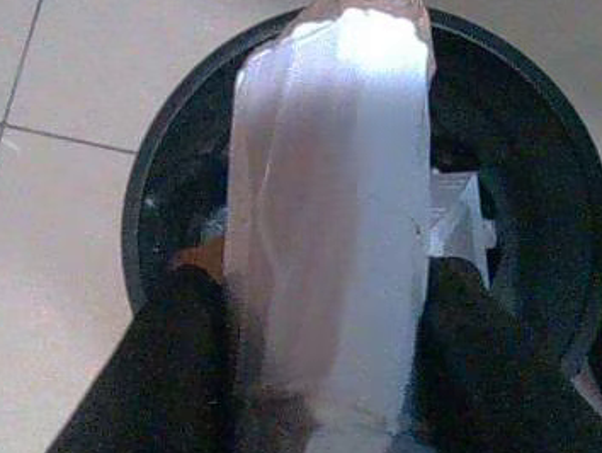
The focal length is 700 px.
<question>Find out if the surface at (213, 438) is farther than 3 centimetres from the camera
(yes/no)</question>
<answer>Yes</answer>
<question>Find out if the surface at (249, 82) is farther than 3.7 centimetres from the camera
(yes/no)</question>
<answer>Yes</answer>
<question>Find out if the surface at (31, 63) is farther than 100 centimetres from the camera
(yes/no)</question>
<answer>No</answer>
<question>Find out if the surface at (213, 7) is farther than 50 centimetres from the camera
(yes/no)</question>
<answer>Yes</answer>
